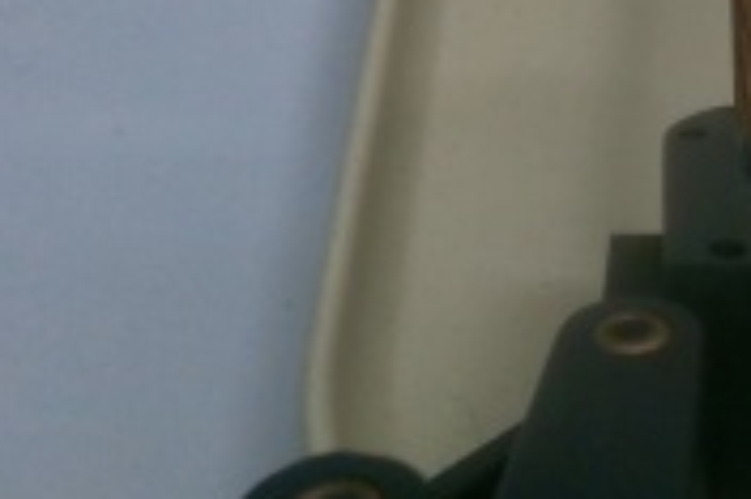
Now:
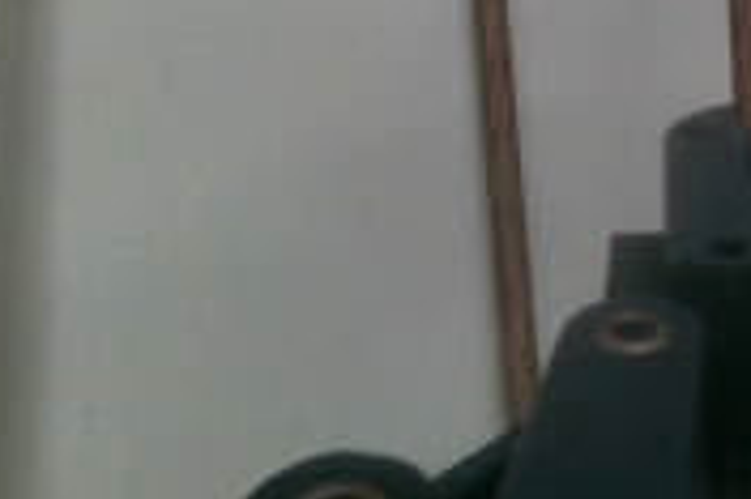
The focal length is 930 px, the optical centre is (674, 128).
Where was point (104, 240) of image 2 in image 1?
[482, 2]
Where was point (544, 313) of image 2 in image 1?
out of view
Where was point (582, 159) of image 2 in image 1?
out of view
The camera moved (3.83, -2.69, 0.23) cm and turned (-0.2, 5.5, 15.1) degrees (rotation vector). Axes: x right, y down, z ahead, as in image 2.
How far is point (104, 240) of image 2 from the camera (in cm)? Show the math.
In image 1: (482, 2)
Lens distortion: small
With the camera's turn undone = (482, 2) rotated by (0.2, -5.5, -15.1) degrees = (360, 63)
Disparity in x = 360 − 104 = 256 px
Pixels from centre = 360 − 674 = -314 px
Depth = (focal length × move right − pixels from centre × move ahead) ÷ disparity = (930 × 3.83 − (-314) × 0.23) ÷ 256 = (3561.9 − (-72.22)) ÷ 256 = 3634.12 ÷ 256 = 14.2 cm
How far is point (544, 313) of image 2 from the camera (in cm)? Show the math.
In image 1: out of view, so can't triangulate
Estimated depth ≈ 15.5 cm
